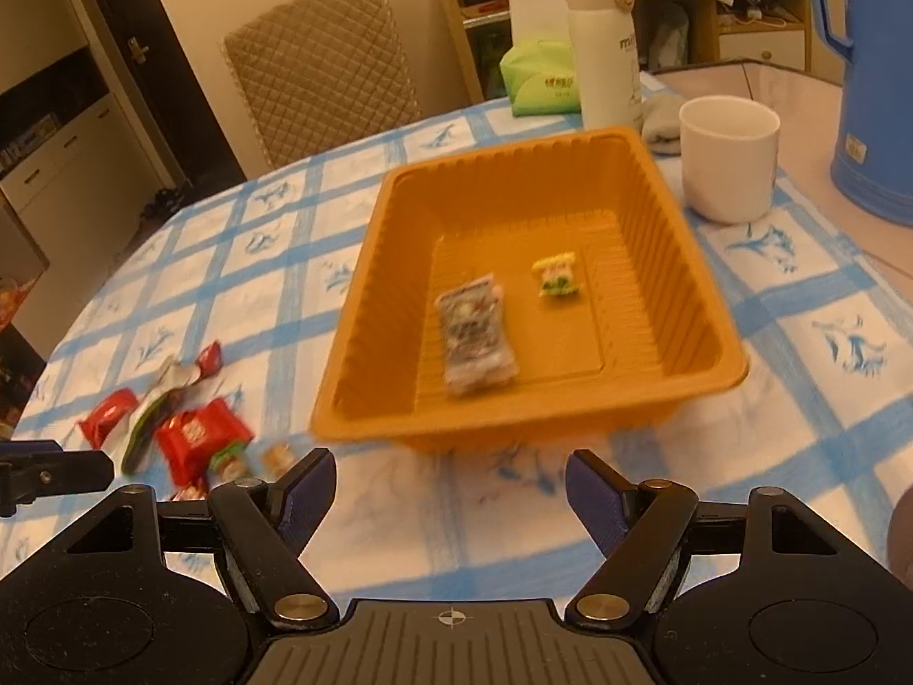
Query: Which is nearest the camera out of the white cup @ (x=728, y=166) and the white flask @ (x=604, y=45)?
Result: the white cup
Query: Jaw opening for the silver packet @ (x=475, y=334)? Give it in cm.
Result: 4.0 centimetres
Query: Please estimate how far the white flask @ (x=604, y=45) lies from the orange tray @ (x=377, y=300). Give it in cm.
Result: 33.9 centimetres
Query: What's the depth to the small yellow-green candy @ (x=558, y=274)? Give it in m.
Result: 0.357 metres
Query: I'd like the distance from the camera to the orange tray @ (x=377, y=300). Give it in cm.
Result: 33.4 centimetres
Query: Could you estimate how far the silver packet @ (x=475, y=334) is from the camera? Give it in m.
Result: 0.325 metres
